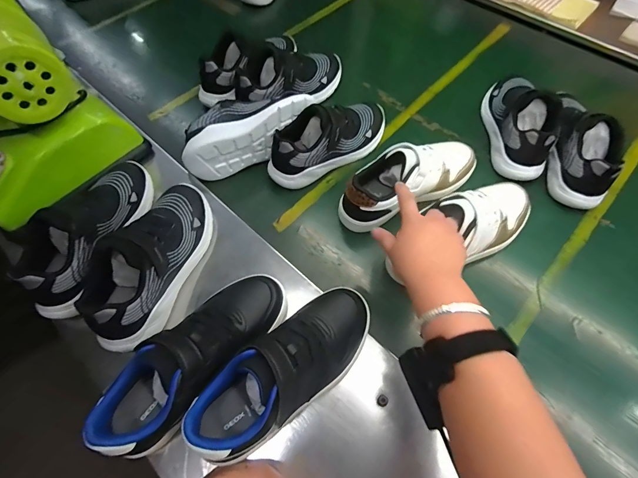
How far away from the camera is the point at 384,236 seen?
38.9cm

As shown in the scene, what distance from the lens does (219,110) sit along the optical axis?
544mm

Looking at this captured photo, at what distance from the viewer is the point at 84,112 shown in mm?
493

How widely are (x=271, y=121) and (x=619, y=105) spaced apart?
90.2cm

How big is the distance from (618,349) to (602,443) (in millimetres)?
115

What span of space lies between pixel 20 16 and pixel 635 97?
1.23m

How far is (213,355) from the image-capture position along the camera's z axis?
0.34 m

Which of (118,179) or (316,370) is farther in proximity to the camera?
(118,179)

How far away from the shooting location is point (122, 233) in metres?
0.40

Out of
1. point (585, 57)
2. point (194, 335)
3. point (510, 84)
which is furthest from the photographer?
point (585, 57)

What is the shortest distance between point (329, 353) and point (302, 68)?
48.1 cm

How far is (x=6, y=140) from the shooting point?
1.545 ft

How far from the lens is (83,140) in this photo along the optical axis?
489 mm

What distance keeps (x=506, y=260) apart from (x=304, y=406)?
1.313ft

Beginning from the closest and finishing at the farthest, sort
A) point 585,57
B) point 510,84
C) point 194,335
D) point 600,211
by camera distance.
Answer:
1. point 194,335
2. point 600,211
3. point 510,84
4. point 585,57

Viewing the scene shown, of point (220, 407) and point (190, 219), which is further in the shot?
point (190, 219)

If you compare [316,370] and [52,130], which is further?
[52,130]

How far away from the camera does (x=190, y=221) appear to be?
0.46 meters

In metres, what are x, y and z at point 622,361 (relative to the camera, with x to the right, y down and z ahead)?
(0.384, 0.155, 0.430)

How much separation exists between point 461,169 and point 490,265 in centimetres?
15.3

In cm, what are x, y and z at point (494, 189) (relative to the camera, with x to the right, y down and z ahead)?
(26.1, -7.3, 50.6)

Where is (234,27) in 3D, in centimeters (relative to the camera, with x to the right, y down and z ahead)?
(-21.1, -52.7, 84.6)

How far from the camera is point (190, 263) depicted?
0.46 m
